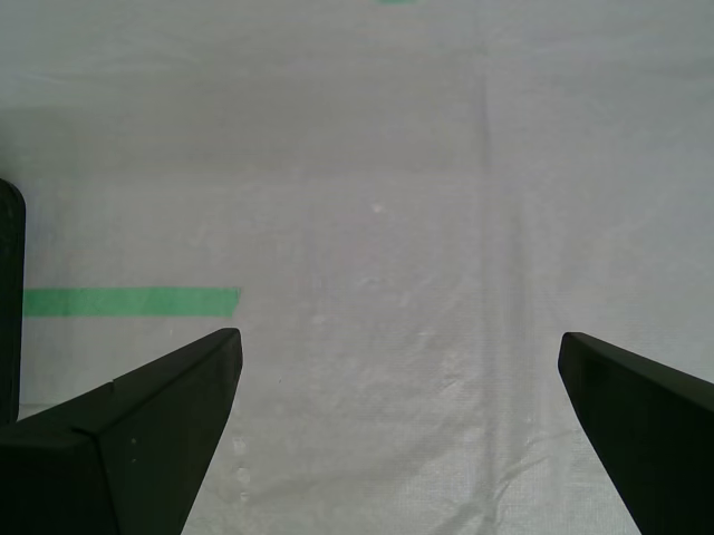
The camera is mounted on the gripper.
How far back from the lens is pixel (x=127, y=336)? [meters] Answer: 0.29 m.
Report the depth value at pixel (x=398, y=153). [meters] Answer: 0.29 m.
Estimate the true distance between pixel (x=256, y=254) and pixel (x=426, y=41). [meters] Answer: 0.18 m.
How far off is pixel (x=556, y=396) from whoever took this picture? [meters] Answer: 0.28 m.
